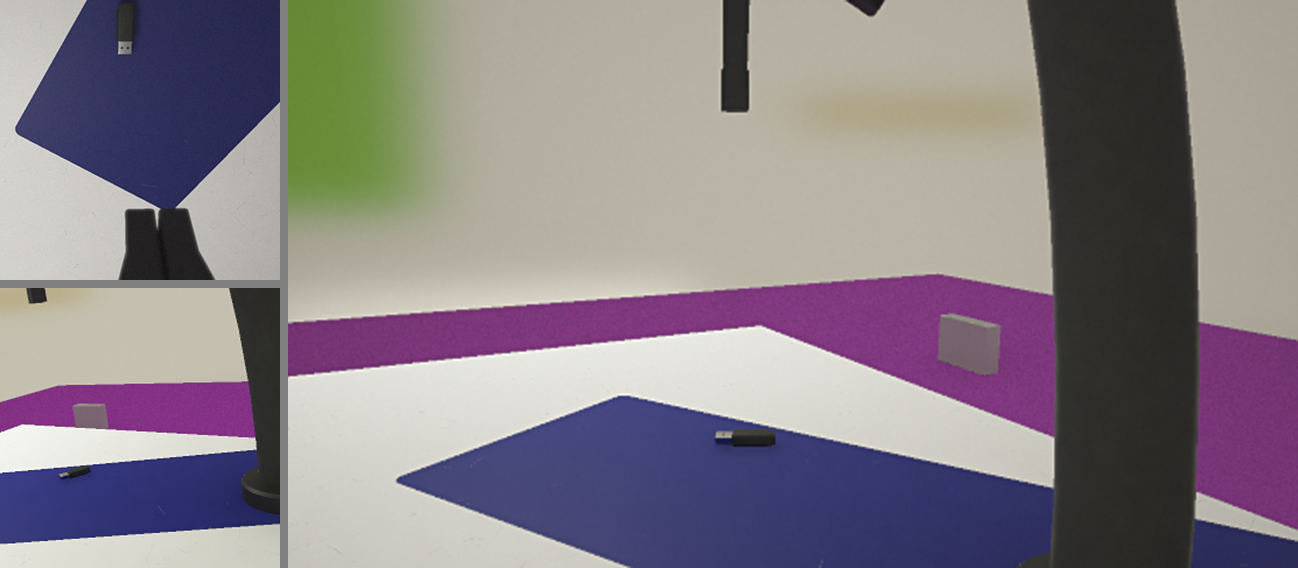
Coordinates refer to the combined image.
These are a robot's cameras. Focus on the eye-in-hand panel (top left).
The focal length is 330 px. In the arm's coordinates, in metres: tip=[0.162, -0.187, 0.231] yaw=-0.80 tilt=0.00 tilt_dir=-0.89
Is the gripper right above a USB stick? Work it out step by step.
USB stick: at (125, 27)
Going straight down, the gripper lands at: (130, 41)
Error right in the image ≈ -0.003 m
Error up in the image ≈ 0.013 m
Image right, in the arm's axes = (cos(yaw), sin(yaw)) = (cos(-0.80), sin(-0.80)) = (0.697, -0.717)
Image up, in the arm's axes = (-sin(yaw), cos(yaw)) = (0.717, 0.697)
Move = error right × image right + error up × image up = -0.003 × (0.697, -0.717) + 0.013 × (0.717, 0.697) = (0.007, 0.011) m
Target = tip + move = (0.162, -0.187) + (0.007, 0.011) = (0.169, -0.176) m
Length of the move = √(0.007² + 0.011²) = 0.013 m
Lined up (within 0.02 m)? 0.013 < 0.02, so yes
